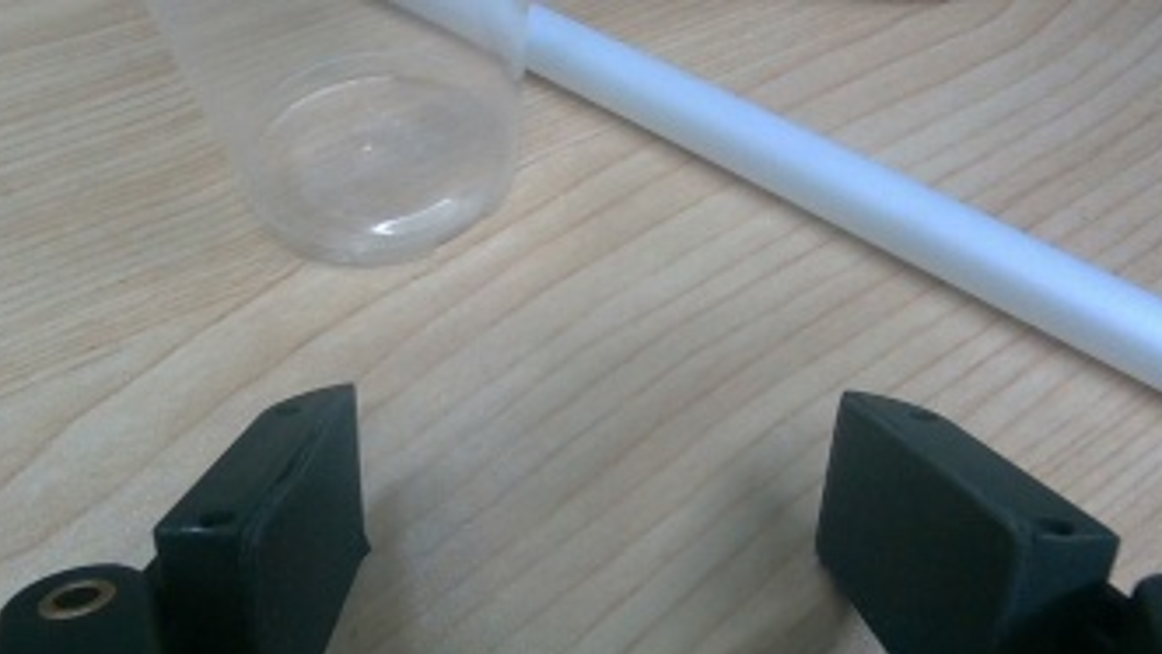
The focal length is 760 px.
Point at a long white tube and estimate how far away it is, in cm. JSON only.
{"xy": [908, 229], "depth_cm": 12.4}
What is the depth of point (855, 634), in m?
0.10
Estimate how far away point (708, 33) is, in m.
0.16
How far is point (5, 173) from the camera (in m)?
0.14
